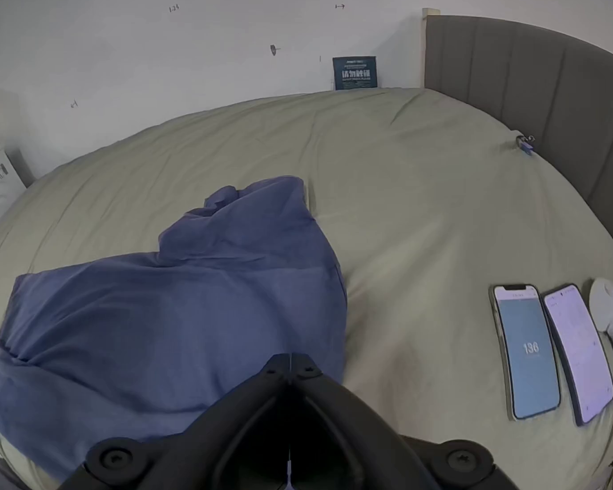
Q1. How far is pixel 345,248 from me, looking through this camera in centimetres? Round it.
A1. 29

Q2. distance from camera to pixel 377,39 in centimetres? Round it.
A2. 78

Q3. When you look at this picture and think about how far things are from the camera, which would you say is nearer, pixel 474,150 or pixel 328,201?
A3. pixel 328,201

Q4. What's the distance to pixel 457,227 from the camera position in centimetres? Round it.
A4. 30

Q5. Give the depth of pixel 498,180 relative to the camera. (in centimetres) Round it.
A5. 35

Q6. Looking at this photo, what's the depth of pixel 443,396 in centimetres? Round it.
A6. 18

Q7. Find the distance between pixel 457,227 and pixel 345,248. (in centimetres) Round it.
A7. 16

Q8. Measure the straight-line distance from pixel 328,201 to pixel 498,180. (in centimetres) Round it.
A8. 31

